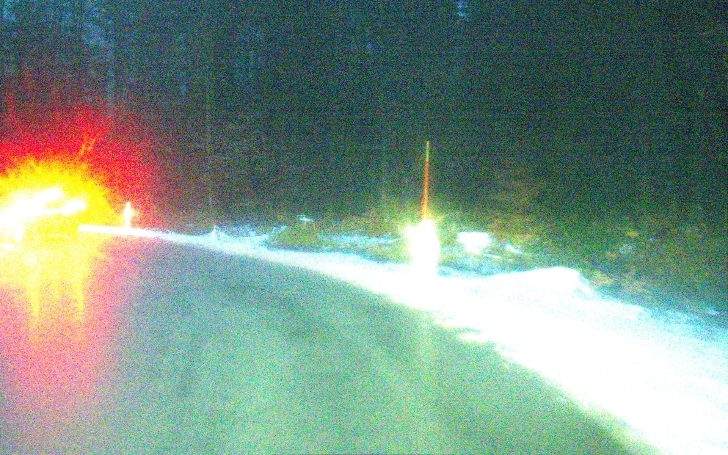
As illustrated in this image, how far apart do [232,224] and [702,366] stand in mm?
35111

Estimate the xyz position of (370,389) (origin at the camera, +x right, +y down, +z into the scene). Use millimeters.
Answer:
(70, 1280, 10072)

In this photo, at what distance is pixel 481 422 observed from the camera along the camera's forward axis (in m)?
8.59

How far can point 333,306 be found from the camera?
1655 centimetres

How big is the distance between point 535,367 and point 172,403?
3401 millimetres

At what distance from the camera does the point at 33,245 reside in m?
35.8

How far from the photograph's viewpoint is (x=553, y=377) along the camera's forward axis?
10.5 metres

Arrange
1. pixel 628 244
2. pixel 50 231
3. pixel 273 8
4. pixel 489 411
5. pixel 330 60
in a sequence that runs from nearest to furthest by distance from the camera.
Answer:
1. pixel 489 411
2. pixel 628 244
3. pixel 50 231
4. pixel 273 8
5. pixel 330 60

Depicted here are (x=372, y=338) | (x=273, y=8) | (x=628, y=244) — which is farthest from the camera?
(x=273, y=8)

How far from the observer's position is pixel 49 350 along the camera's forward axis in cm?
1253

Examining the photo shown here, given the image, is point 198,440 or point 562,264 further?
point 562,264

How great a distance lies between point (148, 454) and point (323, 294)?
10137mm

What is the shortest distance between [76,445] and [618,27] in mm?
21753

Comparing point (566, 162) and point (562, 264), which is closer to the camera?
point (562, 264)

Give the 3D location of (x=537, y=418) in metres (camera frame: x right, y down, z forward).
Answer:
(1.19, 1.31, 8.78)

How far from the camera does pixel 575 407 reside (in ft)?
30.1

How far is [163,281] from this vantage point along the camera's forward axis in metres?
21.3

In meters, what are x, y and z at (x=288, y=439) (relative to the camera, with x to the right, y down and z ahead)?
(-0.45, 1.32, 8.00)

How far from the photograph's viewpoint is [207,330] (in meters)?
14.2

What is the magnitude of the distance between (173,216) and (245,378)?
3756 cm

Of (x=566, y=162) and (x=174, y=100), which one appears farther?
(x=174, y=100)

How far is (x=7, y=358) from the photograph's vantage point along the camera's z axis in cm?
1211

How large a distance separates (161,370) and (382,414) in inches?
110
